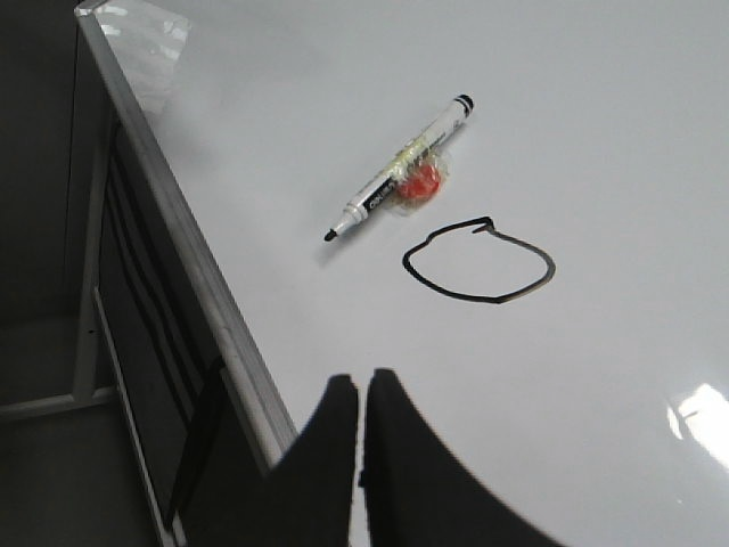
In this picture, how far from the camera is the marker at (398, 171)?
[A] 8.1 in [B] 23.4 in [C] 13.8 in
[C] 13.8 in
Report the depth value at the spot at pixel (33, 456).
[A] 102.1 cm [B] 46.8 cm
[A] 102.1 cm
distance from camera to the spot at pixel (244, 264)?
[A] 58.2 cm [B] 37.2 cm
[B] 37.2 cm
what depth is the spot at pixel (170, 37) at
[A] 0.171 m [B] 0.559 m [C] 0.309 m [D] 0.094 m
[B] 0.559 m
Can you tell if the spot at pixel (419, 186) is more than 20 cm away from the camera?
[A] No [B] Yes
[B] Yes
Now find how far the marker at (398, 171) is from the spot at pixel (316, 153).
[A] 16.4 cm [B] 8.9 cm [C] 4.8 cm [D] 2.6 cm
[B] 8.9 cm
